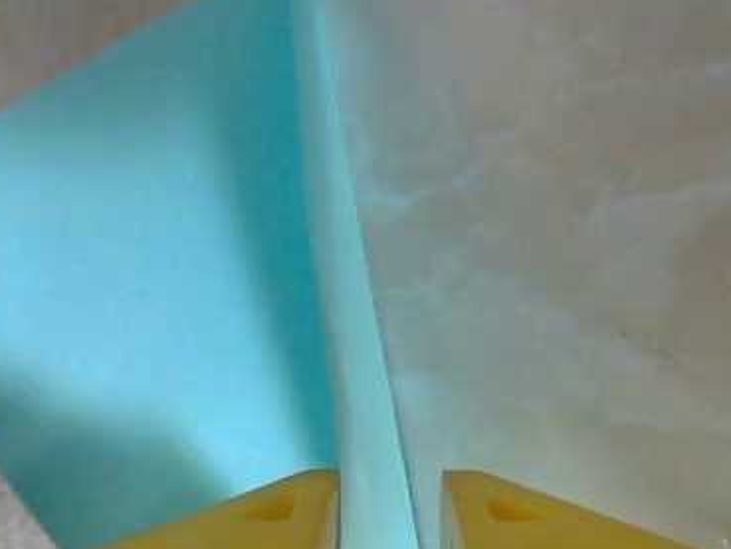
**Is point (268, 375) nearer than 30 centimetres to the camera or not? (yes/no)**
yes

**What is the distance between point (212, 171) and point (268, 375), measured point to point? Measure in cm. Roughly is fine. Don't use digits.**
four centimetres

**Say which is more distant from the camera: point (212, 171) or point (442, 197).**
point (212, 171)

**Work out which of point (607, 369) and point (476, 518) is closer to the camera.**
point (476, 518)

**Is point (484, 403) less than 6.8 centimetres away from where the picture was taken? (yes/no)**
no

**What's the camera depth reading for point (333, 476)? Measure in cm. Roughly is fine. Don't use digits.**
nine centimetres

